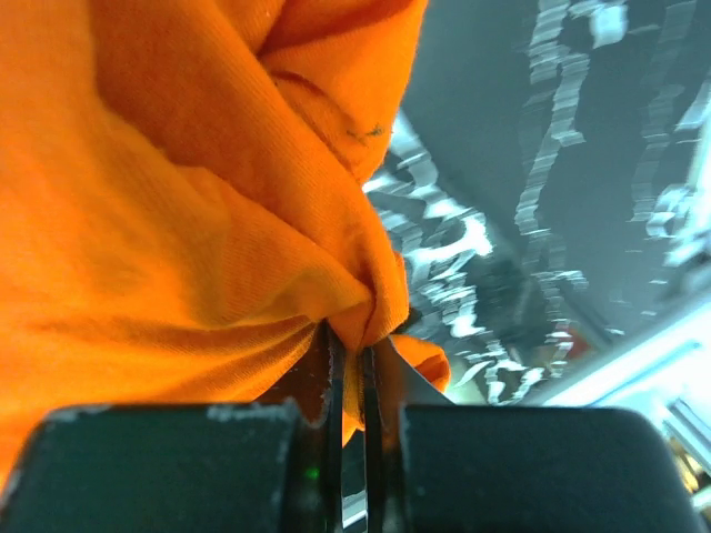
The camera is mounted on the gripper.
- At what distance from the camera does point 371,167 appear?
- 0.115 m
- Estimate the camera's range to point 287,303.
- 0.117 m
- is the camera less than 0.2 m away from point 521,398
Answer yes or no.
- no
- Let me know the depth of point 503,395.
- 0.282 m
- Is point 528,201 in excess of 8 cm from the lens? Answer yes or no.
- yes
